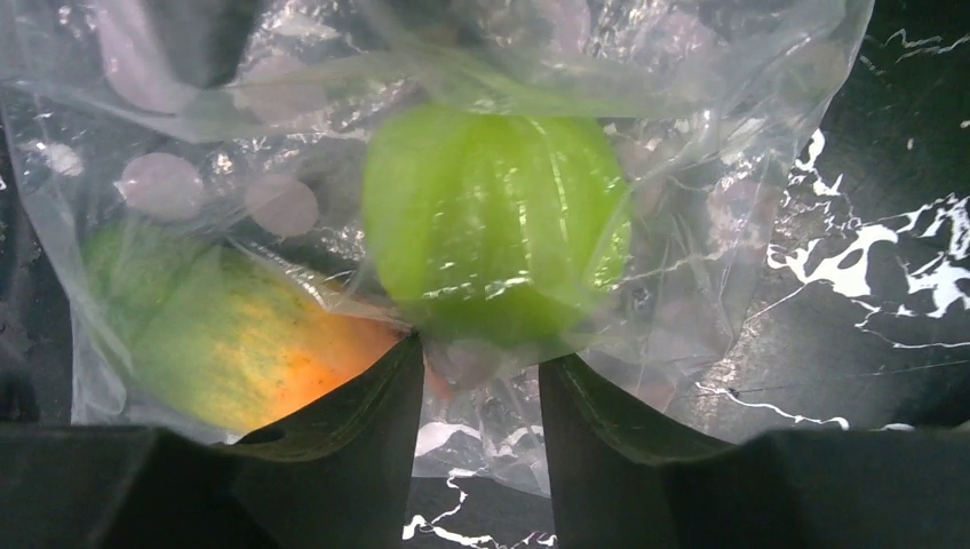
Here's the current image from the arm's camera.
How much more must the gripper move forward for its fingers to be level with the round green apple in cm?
1.0 centimeters.
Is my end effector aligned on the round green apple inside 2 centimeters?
No.
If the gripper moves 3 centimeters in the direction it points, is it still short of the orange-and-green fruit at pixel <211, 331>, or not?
No.
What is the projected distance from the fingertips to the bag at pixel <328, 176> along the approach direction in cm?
6.4 centimeters.
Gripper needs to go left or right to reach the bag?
Left.
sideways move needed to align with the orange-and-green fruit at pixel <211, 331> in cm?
Left 9.3 centimeters.
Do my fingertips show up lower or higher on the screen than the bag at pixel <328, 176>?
Lower.
